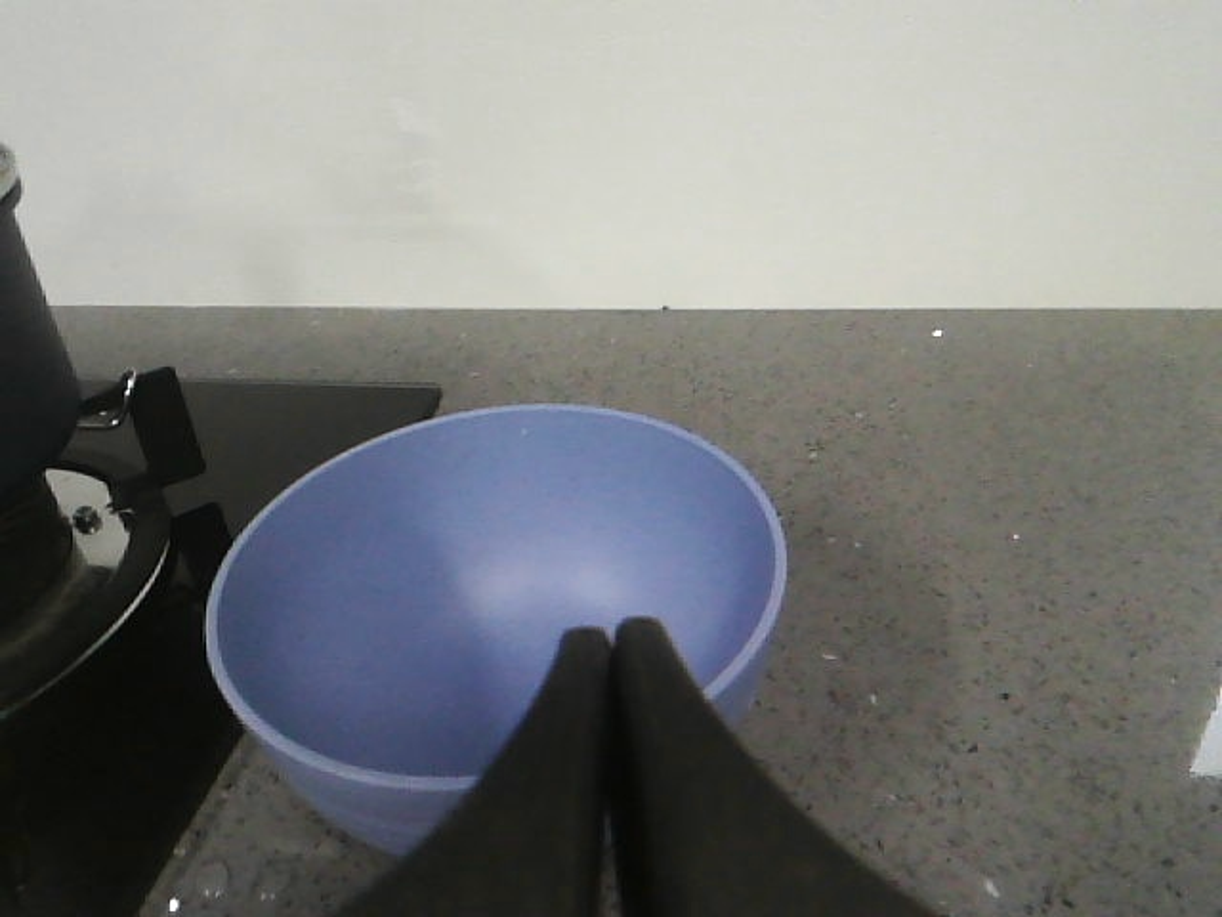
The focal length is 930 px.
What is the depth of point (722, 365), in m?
0.481
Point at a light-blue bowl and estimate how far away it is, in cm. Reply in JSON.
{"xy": [392, 606], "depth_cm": 28.6}
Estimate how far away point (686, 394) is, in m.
0.460
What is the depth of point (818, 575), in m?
0.342
